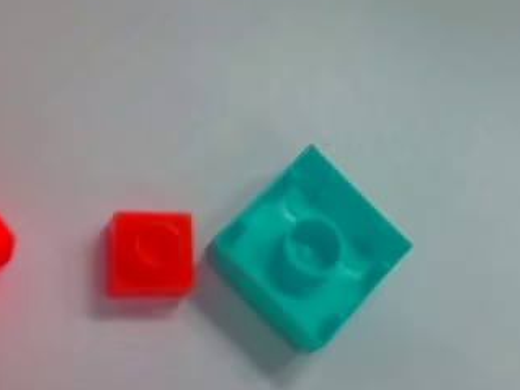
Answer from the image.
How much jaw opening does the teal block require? Approximately 0.034 metres.
